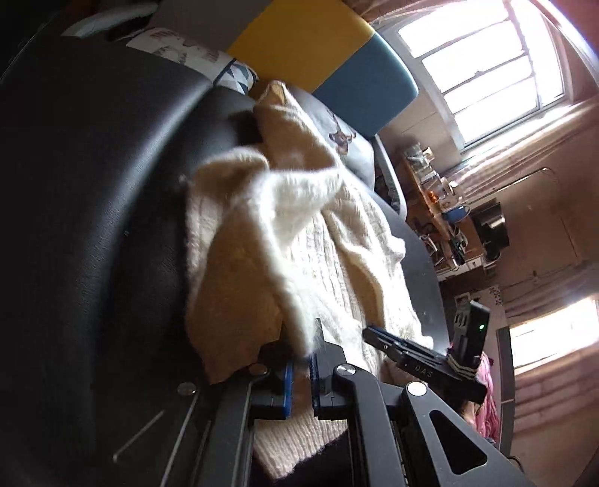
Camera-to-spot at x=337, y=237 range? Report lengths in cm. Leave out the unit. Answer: 30.3
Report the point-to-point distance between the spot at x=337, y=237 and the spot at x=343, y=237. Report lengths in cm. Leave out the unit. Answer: 1.1
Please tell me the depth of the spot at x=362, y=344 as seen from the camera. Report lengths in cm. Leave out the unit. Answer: 26.1
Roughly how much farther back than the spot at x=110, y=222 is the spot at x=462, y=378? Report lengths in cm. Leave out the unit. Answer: 5.1
